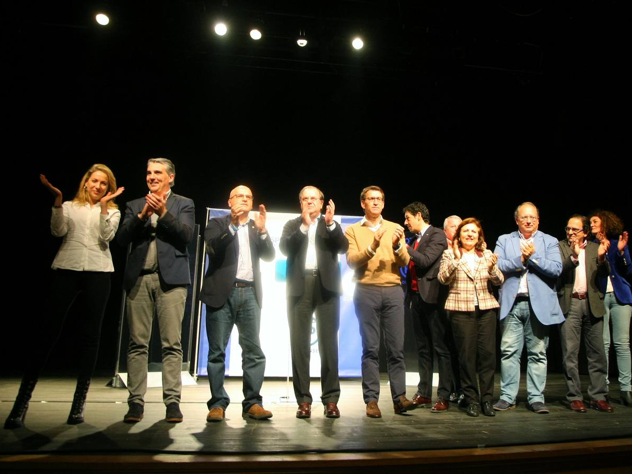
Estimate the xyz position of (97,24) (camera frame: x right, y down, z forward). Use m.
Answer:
(-2.36, -2.30, 5.23)

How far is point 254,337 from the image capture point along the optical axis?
10.3 ft

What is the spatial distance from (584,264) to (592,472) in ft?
6.16

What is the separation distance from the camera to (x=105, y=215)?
9.65 ft

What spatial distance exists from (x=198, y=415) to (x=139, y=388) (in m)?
0.43

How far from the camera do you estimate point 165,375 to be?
2885 mm

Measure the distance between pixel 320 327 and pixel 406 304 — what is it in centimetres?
120

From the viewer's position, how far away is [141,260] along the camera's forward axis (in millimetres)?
2943

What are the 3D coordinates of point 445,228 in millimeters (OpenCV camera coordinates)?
(1174, -78, 4365)

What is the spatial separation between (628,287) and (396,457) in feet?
9.42

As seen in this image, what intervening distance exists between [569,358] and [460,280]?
1.04m

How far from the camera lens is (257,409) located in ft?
9.87

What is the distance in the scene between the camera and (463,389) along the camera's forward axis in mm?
3479

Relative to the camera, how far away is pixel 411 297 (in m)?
4.09

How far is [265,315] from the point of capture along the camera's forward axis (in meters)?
5.03

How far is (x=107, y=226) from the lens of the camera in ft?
9.64

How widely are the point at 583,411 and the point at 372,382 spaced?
1575mm

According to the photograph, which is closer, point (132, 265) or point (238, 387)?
point (132, 265)

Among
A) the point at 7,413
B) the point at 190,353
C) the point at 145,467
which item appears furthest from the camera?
the point at 190,353

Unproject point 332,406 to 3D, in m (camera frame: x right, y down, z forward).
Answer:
(0.11, 1.11, 3.14)

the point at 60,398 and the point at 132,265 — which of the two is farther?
the point at 60,398

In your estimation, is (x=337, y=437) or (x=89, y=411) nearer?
(x=337, y=437)

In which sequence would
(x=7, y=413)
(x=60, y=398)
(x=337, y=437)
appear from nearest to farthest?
(x=337, y=437)
(x=7, y=413)
(x=60, y=398)
